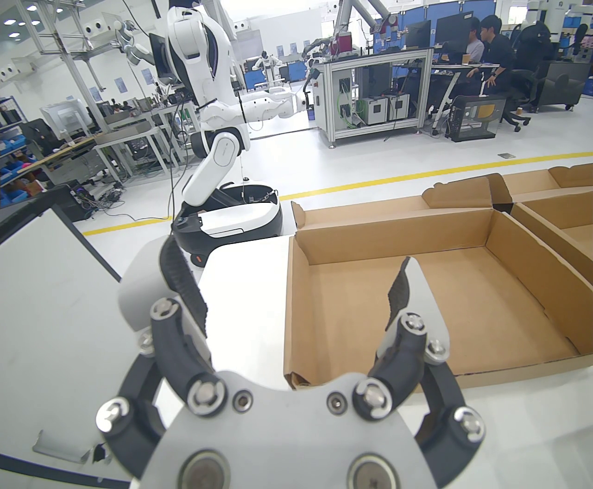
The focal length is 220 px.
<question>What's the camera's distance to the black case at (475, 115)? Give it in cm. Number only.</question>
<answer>237.5</answer>
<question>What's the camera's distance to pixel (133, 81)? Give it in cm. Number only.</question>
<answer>405.2</answer>
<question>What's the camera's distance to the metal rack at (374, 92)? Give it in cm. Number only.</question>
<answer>281.6</answer>
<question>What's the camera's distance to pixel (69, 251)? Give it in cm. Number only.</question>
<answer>39.7</answer>
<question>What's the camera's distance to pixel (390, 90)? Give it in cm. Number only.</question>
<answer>285.6</answer>
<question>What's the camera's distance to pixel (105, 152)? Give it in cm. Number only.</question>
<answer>318.4</answer>
